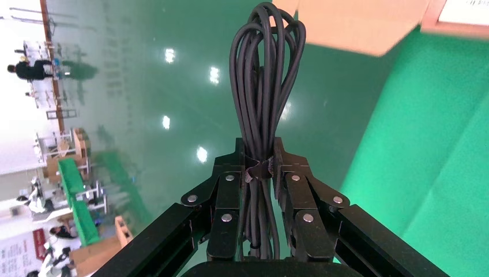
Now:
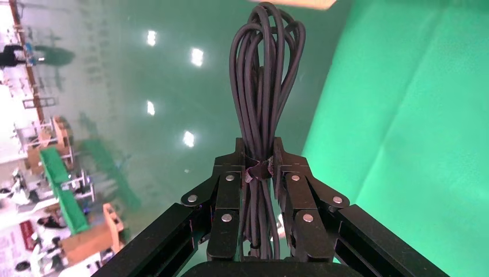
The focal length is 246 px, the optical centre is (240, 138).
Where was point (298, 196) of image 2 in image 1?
on the gripper
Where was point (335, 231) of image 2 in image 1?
on the gripper
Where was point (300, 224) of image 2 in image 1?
on the gripper
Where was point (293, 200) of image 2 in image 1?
on the gripper
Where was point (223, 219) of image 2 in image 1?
on the gripper
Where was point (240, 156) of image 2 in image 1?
on the gripper
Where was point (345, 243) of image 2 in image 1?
on the gripper
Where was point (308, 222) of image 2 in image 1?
on the gripper
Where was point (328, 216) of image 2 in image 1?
on the gripper
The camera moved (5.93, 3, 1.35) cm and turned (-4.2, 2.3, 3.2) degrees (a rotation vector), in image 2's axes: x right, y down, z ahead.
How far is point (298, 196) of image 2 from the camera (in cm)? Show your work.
Match in image 1: it moves with the camera, so can't triangulate
Estimated depth ≈ 10.6 cm
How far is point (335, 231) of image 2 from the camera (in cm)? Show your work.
Match in image 1: it moves with the camera, so can't triangulate
Estimated depth ≈ 10.2 cm
